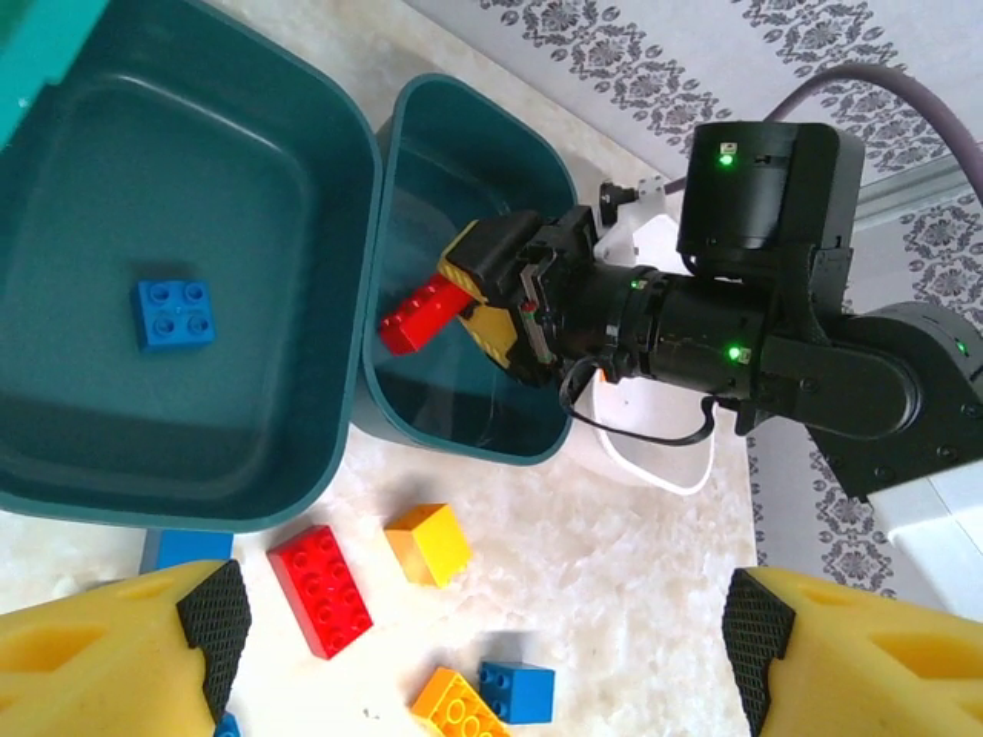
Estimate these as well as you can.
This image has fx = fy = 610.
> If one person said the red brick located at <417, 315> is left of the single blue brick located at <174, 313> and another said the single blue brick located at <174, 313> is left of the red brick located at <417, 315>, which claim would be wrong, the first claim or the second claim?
the first claim
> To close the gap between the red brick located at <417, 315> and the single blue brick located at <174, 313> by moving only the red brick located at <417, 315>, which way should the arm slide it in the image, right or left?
left
